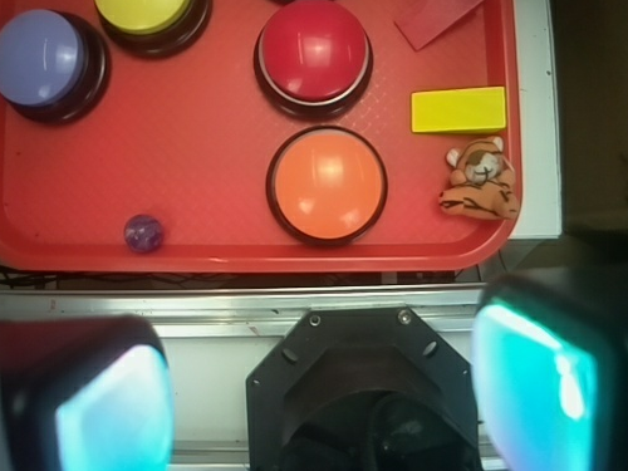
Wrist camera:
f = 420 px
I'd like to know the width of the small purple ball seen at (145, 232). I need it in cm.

2.6cm

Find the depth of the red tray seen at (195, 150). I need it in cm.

30.4cm

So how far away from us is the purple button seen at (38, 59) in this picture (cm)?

27.4cm

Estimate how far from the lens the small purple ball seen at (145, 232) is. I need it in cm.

28.1cm

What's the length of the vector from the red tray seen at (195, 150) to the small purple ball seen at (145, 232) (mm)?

69mm

